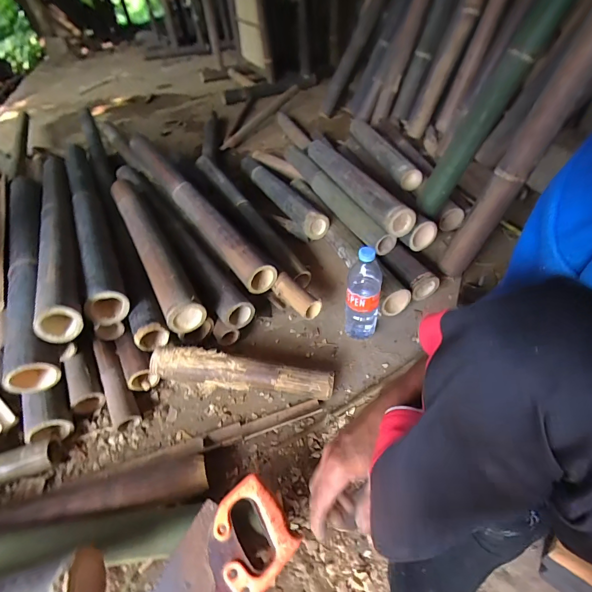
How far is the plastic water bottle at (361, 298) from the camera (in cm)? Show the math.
Edges: (369, 246), (358, 339)
Real span ≈ 19.7 cm
Span in the image = √((369 - 358)² + (339 - 246)²) = 94 px
Focal length ≈ 340 px
Distance from the camera = focal length × real span / span in the image = 340 × 19.7 / 94 = 71.3 cm
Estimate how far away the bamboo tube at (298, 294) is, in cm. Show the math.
Edges: (276, 280), (318, 315)
Real span ≈ 12.7 cm
Span in the image = √((318 - 276)² + (315 - 280)²) = 55 px
Distance from the camera = focal length × real span / span in the image = 340 × 12.7 / 55 = 78.5 cm
